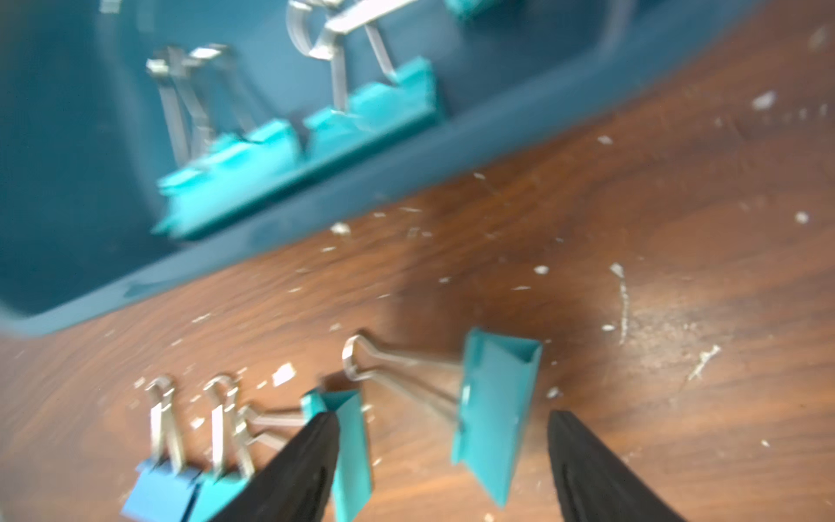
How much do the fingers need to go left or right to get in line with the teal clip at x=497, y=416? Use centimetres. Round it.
2 cm right
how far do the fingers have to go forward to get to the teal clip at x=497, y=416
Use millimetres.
9 mm
